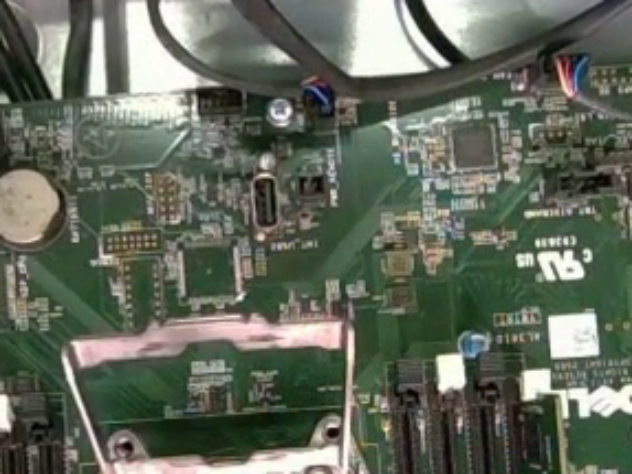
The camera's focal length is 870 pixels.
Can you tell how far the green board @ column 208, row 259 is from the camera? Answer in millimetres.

In camera coordinates, the green board @ column 208, row 259 has a depth of 235 millimetres.

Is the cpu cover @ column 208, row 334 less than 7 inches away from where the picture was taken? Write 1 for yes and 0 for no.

0

